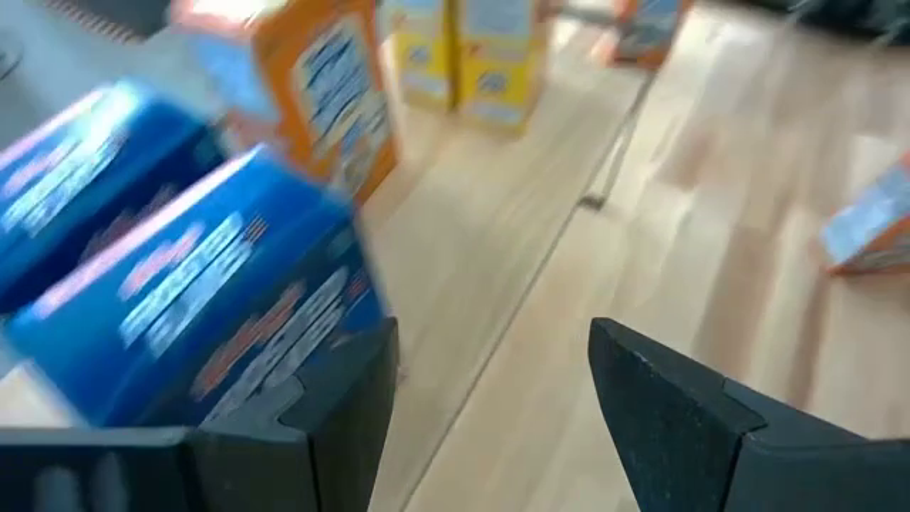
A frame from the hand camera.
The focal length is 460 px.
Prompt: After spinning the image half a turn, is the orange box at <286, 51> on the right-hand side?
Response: yes

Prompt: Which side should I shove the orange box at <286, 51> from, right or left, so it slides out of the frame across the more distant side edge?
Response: left

